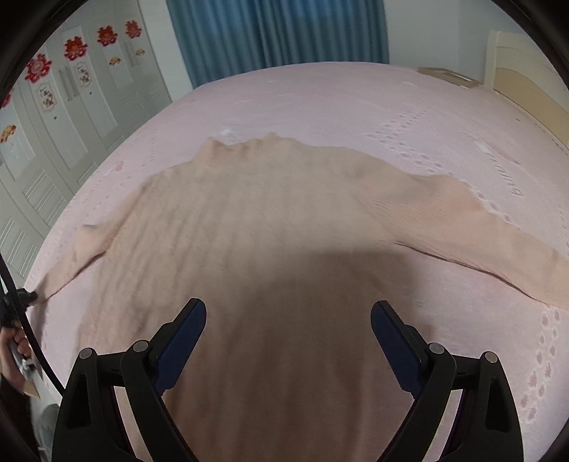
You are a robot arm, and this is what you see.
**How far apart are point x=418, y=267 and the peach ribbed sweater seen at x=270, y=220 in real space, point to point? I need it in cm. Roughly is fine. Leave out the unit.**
15

